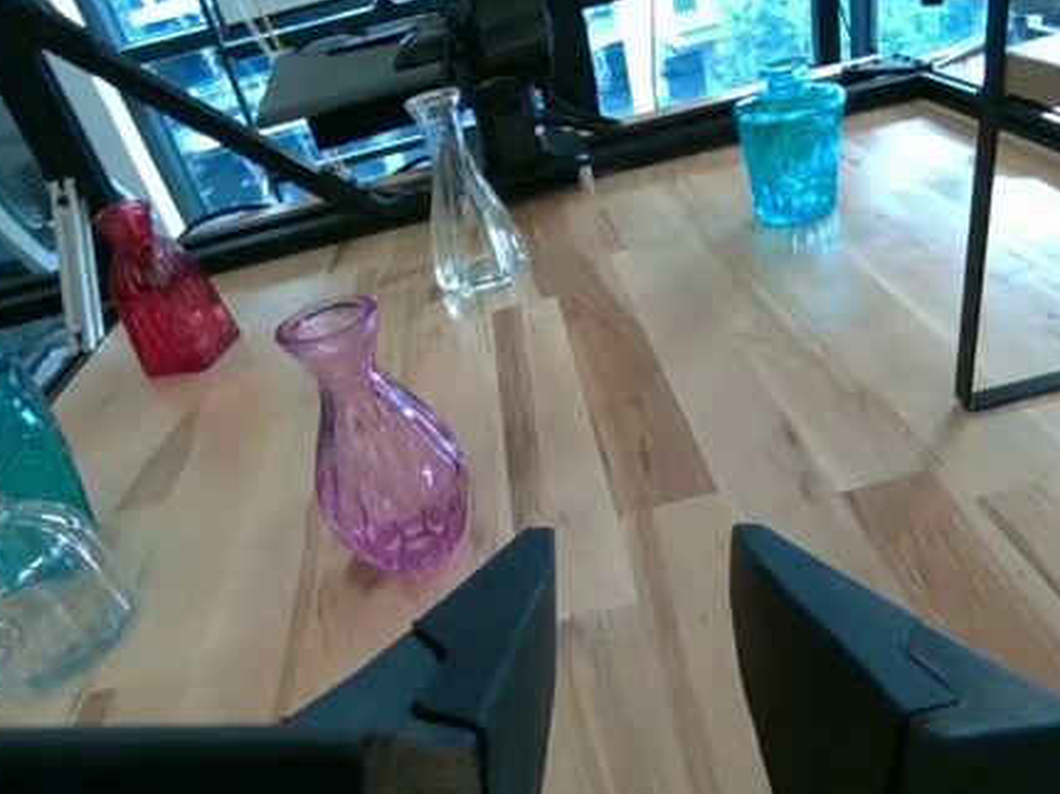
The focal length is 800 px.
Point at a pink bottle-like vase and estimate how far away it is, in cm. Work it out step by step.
Position in the image: (378, 442)
Edge pixels: (342, 296), (416, 574)
Apparent span = sqrt((416 - 342)^2 + (574 - 296)^2) = 288 px
True span ≈ 11.4 cm
Depth = focal length * true span / apparent span = 800 * 11.4 / 288 = 31.7 cm
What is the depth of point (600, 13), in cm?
119.4
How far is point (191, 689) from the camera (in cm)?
30.7
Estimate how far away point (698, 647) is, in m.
0.274
